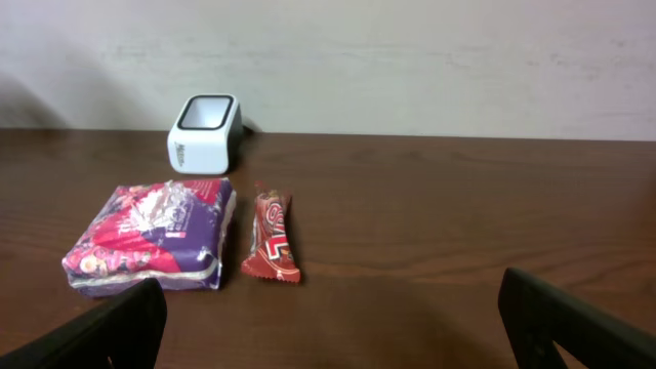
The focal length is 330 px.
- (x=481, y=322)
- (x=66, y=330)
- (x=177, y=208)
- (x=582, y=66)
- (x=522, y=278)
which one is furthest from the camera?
(x=582, y=66)

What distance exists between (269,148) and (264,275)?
30.8 centimetres

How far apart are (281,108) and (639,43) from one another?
1.805 feet

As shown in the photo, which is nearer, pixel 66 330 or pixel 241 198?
pixel 66 330

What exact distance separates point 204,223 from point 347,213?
6.82 inches

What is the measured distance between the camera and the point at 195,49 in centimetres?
54.8

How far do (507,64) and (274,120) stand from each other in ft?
1.288

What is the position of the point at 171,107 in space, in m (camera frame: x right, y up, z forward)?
(-0.280, 0.139, 0.604)

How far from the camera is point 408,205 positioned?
418 millimetres

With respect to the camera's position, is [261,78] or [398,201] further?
[261,78]

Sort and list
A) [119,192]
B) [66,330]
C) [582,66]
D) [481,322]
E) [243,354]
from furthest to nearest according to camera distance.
[582,66] > [119,192] > [481,322] > [243,354] > [66,330]

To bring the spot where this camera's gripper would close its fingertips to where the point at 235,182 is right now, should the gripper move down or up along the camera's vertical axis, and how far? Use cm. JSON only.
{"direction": "up", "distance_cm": 3.5}

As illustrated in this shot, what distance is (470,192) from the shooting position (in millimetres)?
441

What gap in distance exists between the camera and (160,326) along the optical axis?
3.64 inches

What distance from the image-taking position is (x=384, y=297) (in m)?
0.298

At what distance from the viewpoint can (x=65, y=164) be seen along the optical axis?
1.708ft

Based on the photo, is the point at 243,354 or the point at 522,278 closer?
the point at 522,278

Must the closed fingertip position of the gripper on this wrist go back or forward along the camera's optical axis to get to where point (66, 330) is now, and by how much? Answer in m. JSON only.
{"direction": "back", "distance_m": 0.031}

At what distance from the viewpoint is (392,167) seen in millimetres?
502

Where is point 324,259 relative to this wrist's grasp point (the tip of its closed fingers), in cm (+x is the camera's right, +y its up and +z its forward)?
(0.0, -4.3, 24.4)

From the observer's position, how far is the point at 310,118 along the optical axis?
59.1 centimetres

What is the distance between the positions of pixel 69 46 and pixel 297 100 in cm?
40.3

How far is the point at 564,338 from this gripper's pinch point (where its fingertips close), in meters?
0.057

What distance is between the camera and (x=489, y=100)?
546 mm

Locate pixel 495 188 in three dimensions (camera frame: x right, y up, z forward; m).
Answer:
(0.231, -0.007, 0.448)

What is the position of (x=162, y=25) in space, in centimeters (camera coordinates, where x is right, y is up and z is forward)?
(-26.3, 25.5, 53.3)

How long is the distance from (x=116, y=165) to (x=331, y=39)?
389 mm
